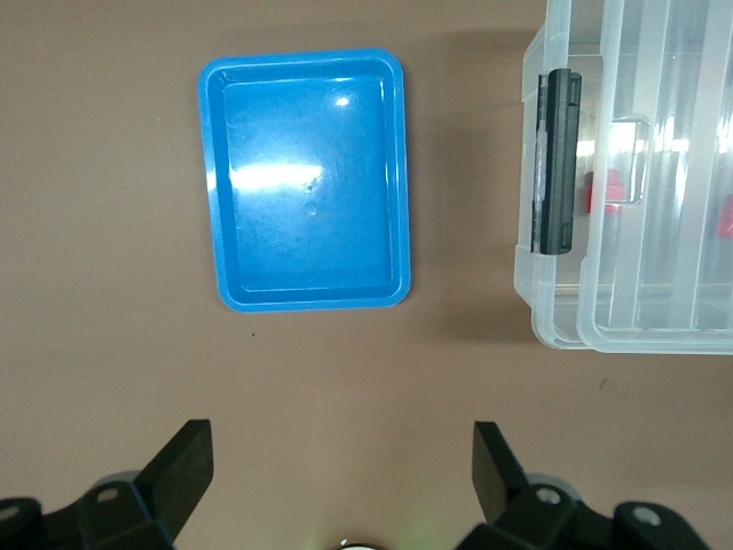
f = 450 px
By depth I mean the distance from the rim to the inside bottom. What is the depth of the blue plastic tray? 2.8 cm
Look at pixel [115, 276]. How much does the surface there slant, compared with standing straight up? 90 deg
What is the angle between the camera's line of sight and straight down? 9 deg
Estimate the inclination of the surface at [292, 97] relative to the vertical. 90 deg
